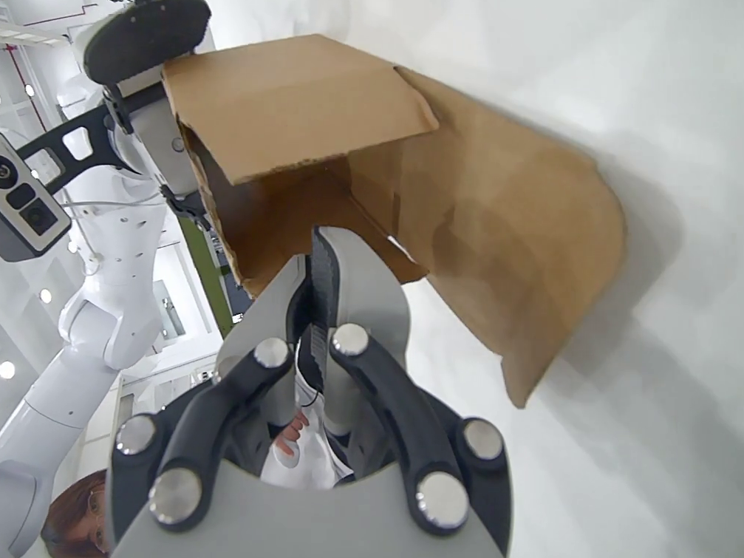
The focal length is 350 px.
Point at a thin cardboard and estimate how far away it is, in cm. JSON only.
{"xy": [306, 131], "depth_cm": 11.0}
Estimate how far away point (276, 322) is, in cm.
9.6
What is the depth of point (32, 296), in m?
4.899
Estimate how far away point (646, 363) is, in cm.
7.2
